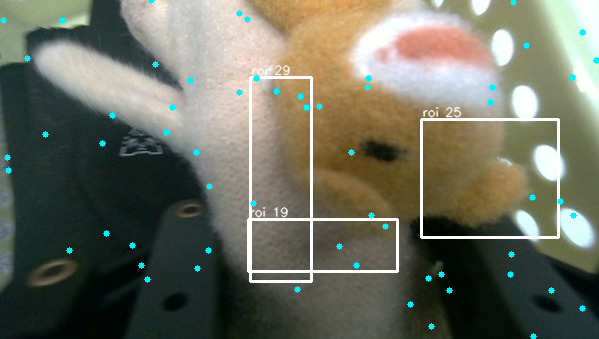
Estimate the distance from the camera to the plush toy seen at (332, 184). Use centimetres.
about 6.2cm
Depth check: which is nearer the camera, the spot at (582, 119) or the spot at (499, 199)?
the spot at (499, 199)
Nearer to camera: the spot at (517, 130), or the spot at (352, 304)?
the spot at (352, 304)
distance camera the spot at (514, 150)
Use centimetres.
about 13.5cm
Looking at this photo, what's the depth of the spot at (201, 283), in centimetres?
about 5.7cm
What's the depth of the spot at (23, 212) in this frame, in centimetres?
about 12.9cm
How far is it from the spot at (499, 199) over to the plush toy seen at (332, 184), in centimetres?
about 3.7cm
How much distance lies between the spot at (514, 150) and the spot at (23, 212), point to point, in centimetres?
about 21.4cm
